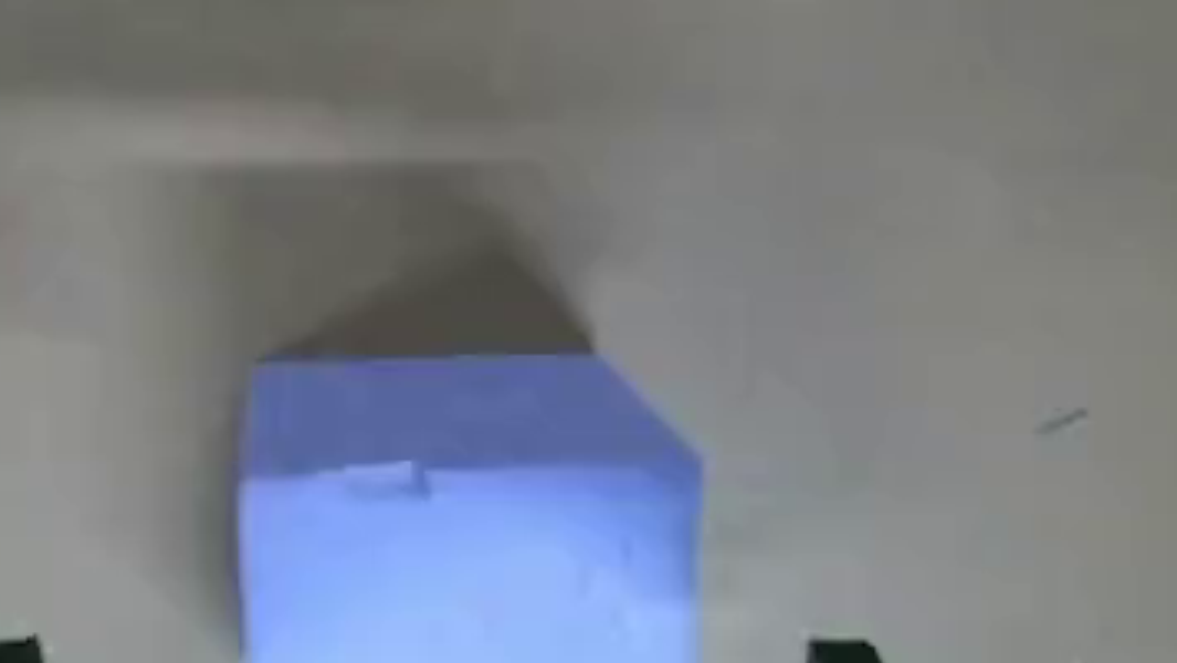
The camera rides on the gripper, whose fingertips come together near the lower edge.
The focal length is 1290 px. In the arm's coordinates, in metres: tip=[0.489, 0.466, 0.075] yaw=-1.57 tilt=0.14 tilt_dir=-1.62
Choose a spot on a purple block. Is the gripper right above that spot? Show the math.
Purple block: pixel (462, 628)
Where the gripper would land: (435, 636)
Offset right in the picture ≈ 0.003 m
Offset up in the picture ≈ 0.001 m
Picture right, in the arm's axes = (cos(yaw), sin(yaw)) = (cos(-1.57), sin(-1.57)) = (0.001, -1.000)
Picture up, in the arm's axes = (-sin(yaw), cos(yaw)) = (1.000, 0.001)
Move = offset right * picture right + offset up * picture up = 0.003 * (0.001, -1.000) + 0.001 * (1.000, 0.001) = (0.001, -0.003) m
Goal = tip + move = (0.489, 0.466) + (0.001, -0.003) = (0.490, 0.463) m
Length of the move = sqrt(0.001^2 + (-0.003)^2) = 0.003 m
Lined up (within 0.02 m)? 0.003 < 0.02, so yes
